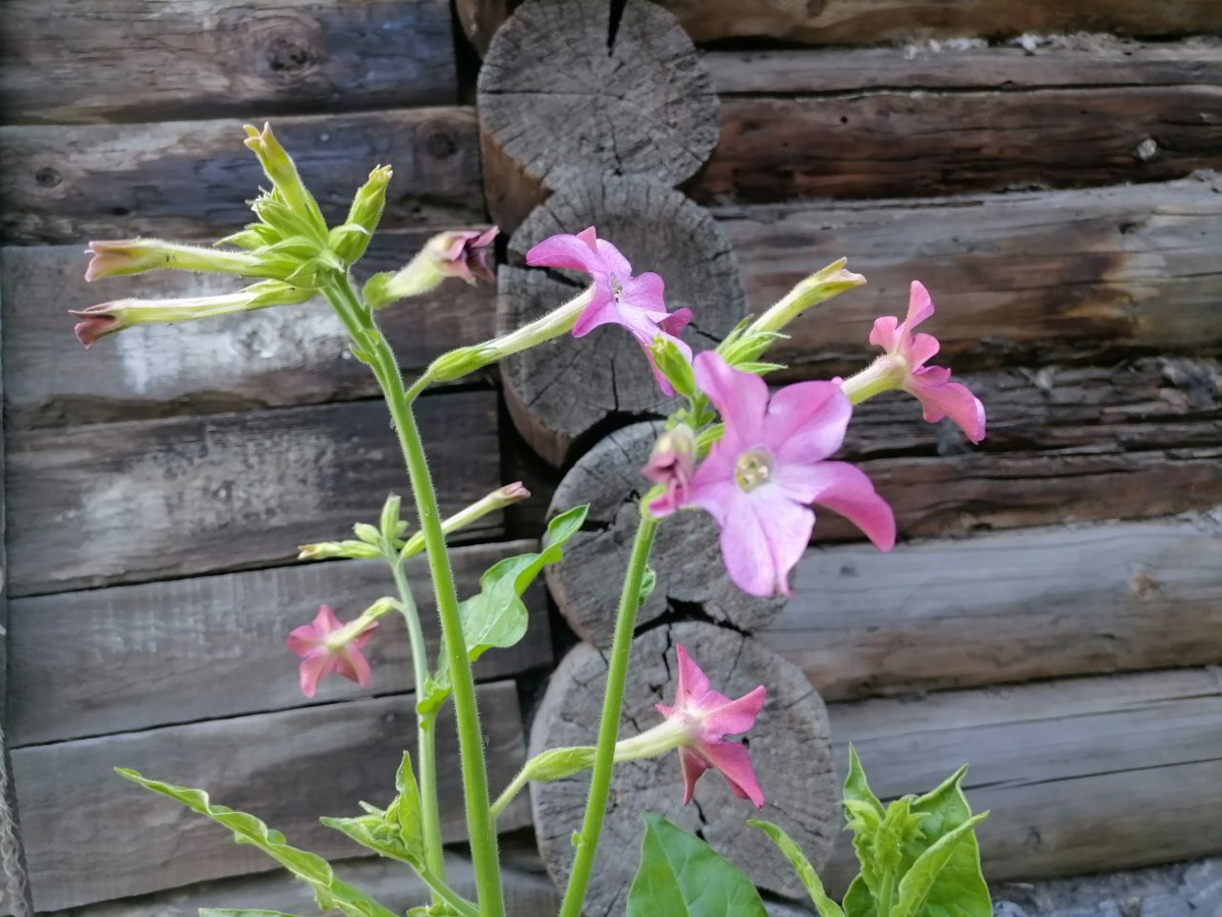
For the pink flower near <778, 473>, the width is 2.2 inches.
The distance from the camera to the pink flower near <778, 473> is 12.9 inches.
The estimated depth of the green leaf near <502, 604> from the camera is 16.6 inches.
From the viewpoint of this photo, the flower bud near <179, 310> is 15.1 inches away.
